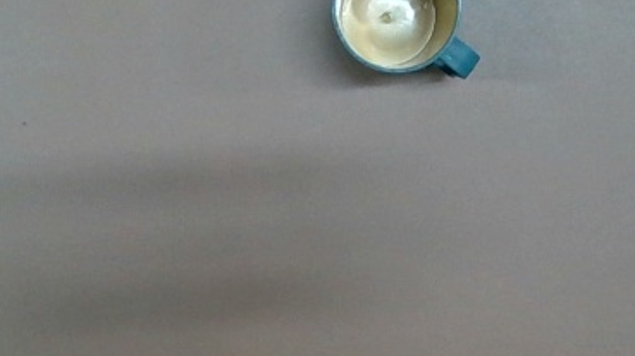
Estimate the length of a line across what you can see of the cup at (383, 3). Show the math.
Real size ≈ 9.2 cm
Endpoints: (332, 0), (460, 9)
Apparent size = √((460 − 332)² + (9 − 0)²) = 128 px
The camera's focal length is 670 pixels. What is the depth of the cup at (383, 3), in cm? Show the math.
Depth = focal length × real size / apparent size = 670 × 9.2 / 128 = 48.2 cm
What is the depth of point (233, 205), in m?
0.55
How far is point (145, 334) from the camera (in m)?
0.58
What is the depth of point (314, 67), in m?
0.52
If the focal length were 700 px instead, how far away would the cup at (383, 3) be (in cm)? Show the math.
Depth = focal length × real size / apparent size = 700 × 9.2 / 128 = 50.3 cm
